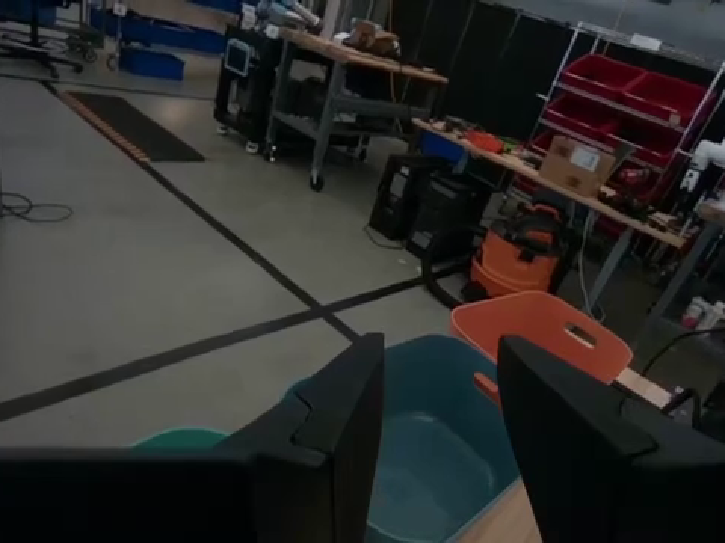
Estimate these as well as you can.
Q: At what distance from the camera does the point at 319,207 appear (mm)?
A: 3478
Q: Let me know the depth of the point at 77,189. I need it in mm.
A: 2762
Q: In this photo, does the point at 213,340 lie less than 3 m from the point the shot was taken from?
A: yes
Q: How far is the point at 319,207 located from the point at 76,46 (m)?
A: 3.290
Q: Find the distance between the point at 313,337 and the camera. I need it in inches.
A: 84.8
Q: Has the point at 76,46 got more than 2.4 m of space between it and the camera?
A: yes
